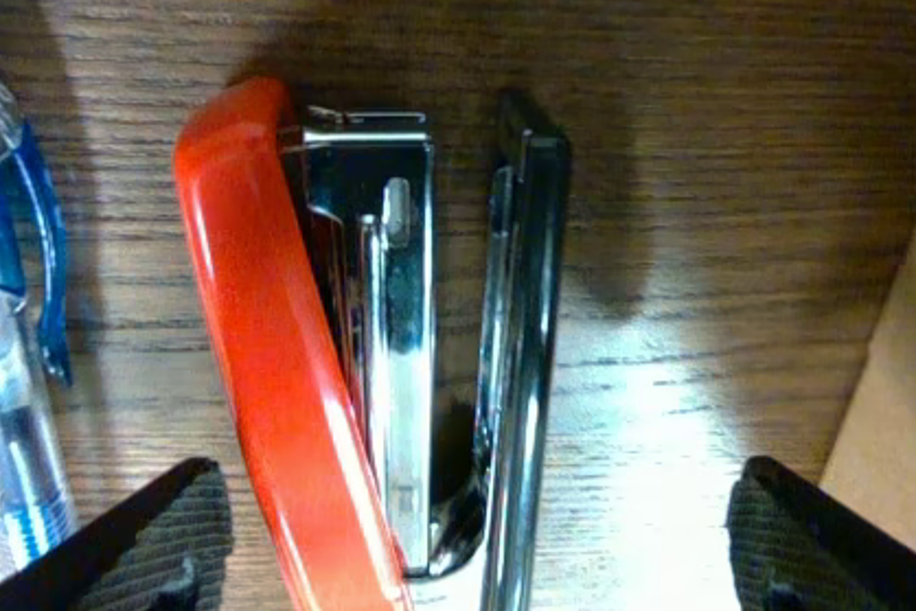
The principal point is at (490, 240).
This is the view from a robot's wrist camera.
Operator: Taking the point where the gripper's fingers meet when closed as the origin, give the x, y, z location of the orange stapler in centimetres along the camera axes, x forward, y left, z up.
Robot: (-2.3, 1.8, 4.0)
